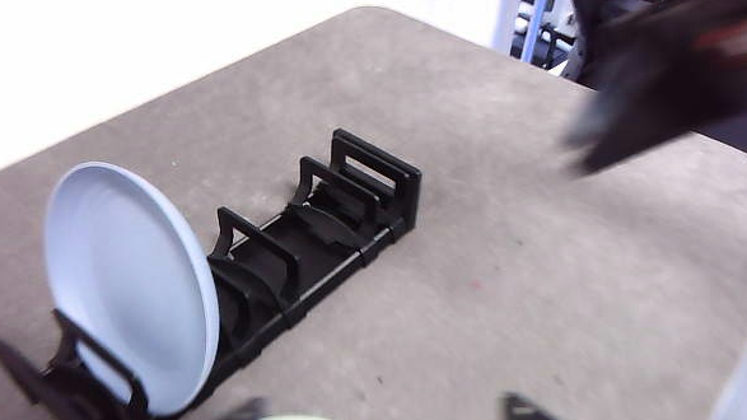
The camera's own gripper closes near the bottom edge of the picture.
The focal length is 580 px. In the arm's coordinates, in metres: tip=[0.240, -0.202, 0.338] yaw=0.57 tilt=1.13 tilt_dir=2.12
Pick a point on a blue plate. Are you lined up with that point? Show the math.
Blue plate: pixel (126, 276)
Spot straight below the gripper: below the picture
Error right in the picture ≈ -0.199 m
Error up in the picture ≈ 0.264 m
Picture right, in the arm's axes = (cos(yaw), sin(yaw)) = (cos(0.57), sin(0.57)) = (0.842, 0.540)
Picture up, in the arm's axes = (-sin(yaw), cos(yaw)) = (-0.540, 0.842)
Move = error right * picture right + error up * picture up = -0.199 * (0.842, 0.540) + 0.264 * (-0.540, 0.842) = (-0.310, 0.115) m
Target = tip + move = (0.240, -0.202) + (-0.310, 0.115) = (-0.070, -0.087) m
Distance to move = sqrt((-0.310)^2 + 0.115^2) = 0.331 m
Lined up (within 0.02 m)? 0.331 >= 0.02, so no
